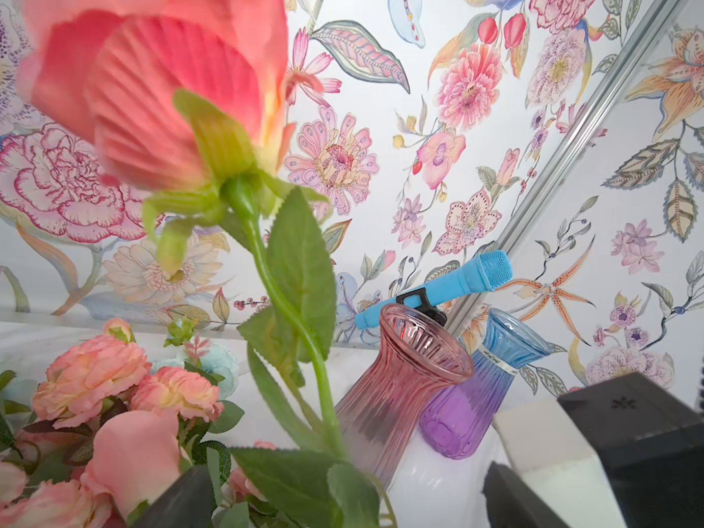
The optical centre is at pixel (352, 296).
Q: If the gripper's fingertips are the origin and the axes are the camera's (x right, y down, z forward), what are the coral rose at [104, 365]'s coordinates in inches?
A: [-7.0, -0.1, 6.0]
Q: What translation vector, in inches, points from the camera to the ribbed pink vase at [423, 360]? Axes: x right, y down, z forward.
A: [2.4, 2.0, 11.0]
